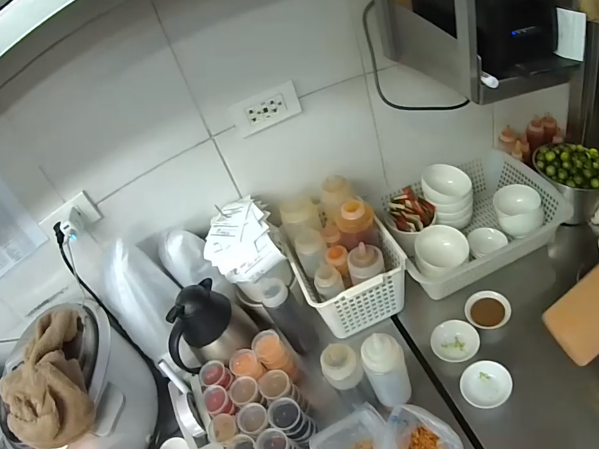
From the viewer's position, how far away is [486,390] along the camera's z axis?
55.6 centimetres

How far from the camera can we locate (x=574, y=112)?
76.1 centimetres

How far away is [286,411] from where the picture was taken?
0.55 m

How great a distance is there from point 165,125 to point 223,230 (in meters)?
0.22

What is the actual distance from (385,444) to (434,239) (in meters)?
0.41

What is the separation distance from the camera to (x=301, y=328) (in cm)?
76.3

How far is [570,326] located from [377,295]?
0.40 meters

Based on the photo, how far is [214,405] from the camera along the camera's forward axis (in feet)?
2.03

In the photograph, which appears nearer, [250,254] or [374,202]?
[250,254]

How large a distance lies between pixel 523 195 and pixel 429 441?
55.9cm

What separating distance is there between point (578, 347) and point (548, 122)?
784 millimetres

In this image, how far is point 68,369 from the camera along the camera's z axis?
55.6 centimetres

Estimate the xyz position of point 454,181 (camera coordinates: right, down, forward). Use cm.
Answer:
(32.8, -10.1, 80.4)

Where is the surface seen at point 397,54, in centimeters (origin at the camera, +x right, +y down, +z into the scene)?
(16.0, -31.0, 64.9)

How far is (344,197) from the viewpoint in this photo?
745mm

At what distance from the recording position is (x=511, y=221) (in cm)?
75.6

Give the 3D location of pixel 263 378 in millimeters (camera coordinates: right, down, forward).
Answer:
(-64, 245, 605)

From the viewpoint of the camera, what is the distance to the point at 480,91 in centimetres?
45.5

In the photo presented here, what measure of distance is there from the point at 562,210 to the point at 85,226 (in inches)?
38.65
